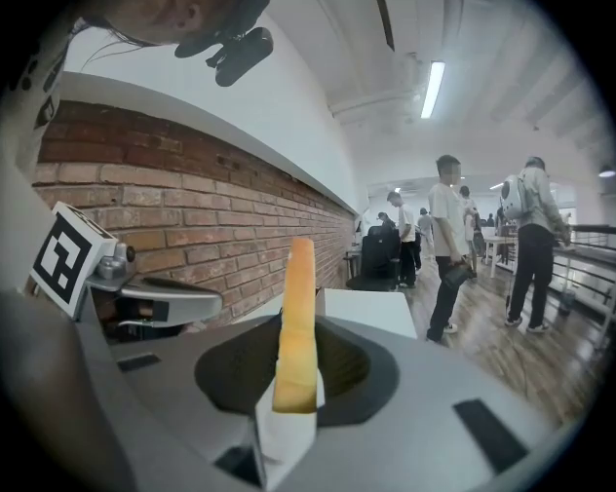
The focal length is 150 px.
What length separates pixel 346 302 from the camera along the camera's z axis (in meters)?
0.595

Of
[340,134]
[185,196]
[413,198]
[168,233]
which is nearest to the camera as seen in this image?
[168,233]

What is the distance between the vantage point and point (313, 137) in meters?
0.932

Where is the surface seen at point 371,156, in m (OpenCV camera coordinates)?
(1.379, -1.930, 2.744)

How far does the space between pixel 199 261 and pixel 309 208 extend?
86.0 cm

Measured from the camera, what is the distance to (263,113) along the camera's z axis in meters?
0.469

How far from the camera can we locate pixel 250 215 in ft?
1.946

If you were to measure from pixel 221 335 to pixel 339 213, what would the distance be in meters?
1.970

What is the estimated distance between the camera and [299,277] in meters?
0.103

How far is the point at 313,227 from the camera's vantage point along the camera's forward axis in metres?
1.161

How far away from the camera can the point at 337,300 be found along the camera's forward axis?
620mm

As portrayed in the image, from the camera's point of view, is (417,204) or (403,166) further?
(417,204)

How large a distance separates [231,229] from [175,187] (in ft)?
0.779

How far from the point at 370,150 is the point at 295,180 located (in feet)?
9.145

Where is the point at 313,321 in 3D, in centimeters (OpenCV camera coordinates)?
(0.4, 4.9, 8.9)

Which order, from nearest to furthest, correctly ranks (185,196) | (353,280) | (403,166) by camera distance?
(185,196) → (353,280) → (403,166)

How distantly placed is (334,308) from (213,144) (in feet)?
2.560

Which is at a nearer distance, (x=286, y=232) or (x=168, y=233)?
(x=168, y=233)

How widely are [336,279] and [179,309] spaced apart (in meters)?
1.651

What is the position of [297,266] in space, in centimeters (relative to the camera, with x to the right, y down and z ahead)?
(-0.8, 1.5, 10.8)

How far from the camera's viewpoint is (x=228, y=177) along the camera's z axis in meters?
0.494

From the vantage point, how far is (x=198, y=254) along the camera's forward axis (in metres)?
0.393

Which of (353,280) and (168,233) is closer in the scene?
(168,233)
